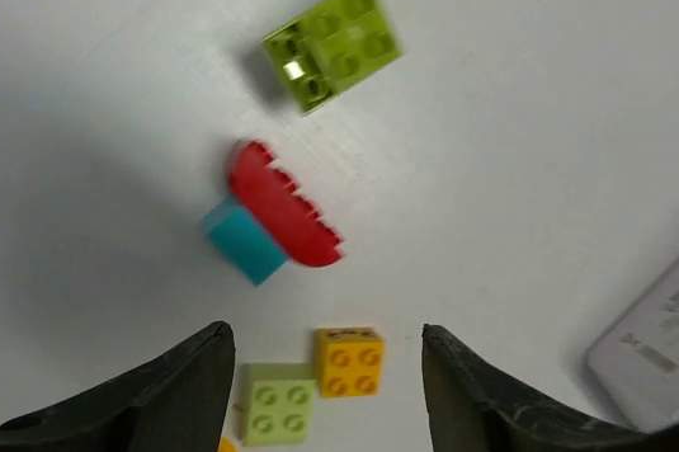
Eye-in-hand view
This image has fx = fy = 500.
If a box is put right beside the orange-yellow brick seen at 349,361 on its left-hand side in the picture, is it horizontally closer to the light blue brick seen at 243,243 than the orange-yellow brick seen at 349,361 is? yes
Would a line sliding down from the top of the photo reach the orange-yellow brick seen at 349,361 before the light blue brick seen at 243,243? no
